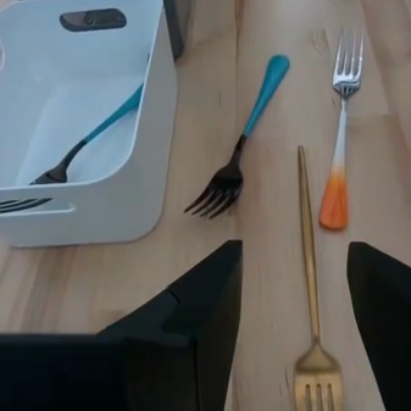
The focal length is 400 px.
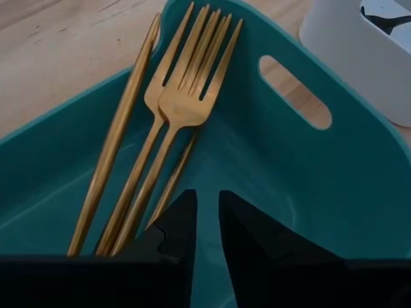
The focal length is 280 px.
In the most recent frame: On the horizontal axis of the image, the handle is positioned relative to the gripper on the left.
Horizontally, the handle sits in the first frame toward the right.
